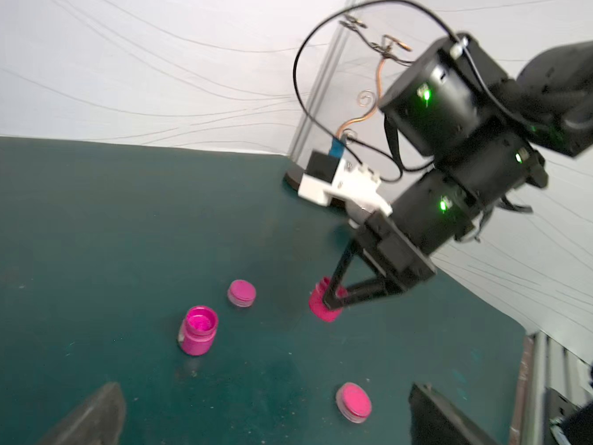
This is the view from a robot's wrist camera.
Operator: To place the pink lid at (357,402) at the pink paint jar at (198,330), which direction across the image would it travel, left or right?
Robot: left
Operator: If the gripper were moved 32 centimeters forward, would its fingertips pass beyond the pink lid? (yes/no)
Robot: yes
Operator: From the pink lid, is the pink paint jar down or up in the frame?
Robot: up
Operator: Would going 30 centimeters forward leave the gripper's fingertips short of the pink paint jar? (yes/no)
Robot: no
